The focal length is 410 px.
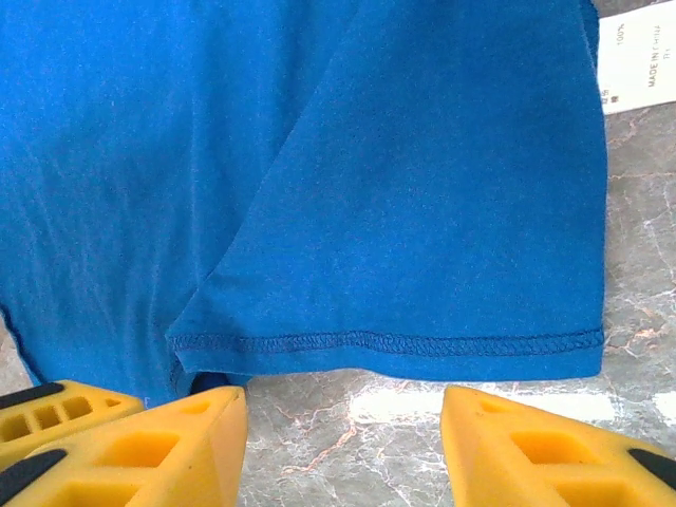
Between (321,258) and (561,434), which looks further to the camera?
(321,258)

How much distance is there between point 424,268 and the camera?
0.564 ft

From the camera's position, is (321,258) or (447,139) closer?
(447,139)

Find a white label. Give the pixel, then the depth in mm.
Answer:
[637,58], 133 mm

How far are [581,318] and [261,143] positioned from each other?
0.155m

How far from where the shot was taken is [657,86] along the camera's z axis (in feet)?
0.431

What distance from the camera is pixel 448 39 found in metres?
0.151

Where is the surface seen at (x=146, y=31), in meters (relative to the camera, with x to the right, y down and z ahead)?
(-0.108, -0.120, 0.224)

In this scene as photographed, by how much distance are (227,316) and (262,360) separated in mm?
28

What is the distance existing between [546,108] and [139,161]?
213 mm

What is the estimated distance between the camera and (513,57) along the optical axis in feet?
0.477

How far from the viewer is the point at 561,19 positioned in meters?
0.137

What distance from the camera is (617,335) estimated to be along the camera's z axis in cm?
14.6

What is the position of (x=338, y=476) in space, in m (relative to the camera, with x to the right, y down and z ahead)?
(-0.002, 0.117, 0.211)

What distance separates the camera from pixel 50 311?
0.306 m

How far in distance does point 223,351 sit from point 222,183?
0.277ft

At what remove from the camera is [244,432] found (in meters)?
0.093

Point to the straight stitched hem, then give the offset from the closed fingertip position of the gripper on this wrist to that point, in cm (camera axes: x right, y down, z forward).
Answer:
[401, 341], offset (2.5, 0.4, 8.5)

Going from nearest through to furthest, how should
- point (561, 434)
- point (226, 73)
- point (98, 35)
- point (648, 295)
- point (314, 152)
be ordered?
point (561, 434) < point (648, 295) < point (314, 152) < point (226, 73) < point (98, 35)
